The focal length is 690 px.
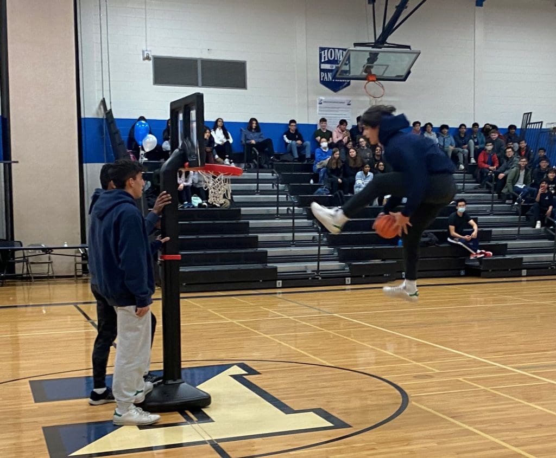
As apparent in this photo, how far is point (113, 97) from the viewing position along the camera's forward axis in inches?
698

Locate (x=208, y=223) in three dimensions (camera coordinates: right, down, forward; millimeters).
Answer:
(-1483, -116, 14883)

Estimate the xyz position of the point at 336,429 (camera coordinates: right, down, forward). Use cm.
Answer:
(42, 142, 493)

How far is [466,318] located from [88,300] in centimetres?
647

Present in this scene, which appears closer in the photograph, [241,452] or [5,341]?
[241,452]

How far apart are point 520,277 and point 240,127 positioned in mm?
8329

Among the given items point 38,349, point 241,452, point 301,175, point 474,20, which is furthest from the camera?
point 474,20

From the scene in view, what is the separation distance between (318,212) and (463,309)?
616 cm

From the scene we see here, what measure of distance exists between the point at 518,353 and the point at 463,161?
43.3 ft

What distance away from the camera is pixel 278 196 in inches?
619

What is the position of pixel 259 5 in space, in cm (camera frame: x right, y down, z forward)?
(-50, -621, 1923)

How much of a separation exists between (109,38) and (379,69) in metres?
7.24

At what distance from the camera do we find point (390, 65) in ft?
62.5

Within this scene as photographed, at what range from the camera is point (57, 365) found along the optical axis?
279 inches

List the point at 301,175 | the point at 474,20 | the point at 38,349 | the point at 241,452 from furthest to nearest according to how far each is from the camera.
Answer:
the point at 474,20 → the point at 301,175 → the point at 38,349 → the point at 241,452

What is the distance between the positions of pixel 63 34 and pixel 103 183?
39.2 feet

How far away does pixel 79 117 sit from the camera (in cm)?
1711

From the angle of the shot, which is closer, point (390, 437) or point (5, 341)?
point (390, 437)

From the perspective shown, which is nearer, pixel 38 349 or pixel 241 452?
pixel 241 452

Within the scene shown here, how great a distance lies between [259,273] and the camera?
537 inches

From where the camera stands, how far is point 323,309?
10852 millimetres

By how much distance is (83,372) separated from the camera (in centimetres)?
677

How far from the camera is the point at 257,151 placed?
1814cm
